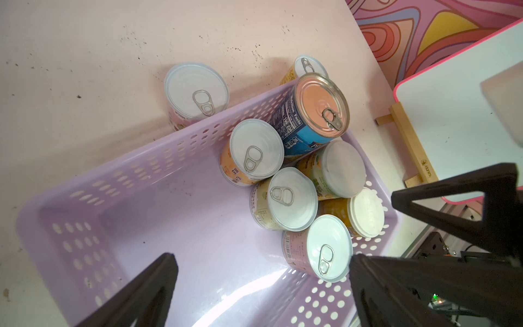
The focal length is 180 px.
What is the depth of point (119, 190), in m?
0.19
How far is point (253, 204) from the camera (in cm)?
25.8
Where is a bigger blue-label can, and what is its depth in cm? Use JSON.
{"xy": [308, 121], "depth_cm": 21.3}
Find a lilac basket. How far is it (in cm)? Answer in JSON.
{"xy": [135, 175], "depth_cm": 18.2}
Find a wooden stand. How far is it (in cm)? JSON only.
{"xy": [414, 143], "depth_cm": 40.2}
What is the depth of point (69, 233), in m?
0.14
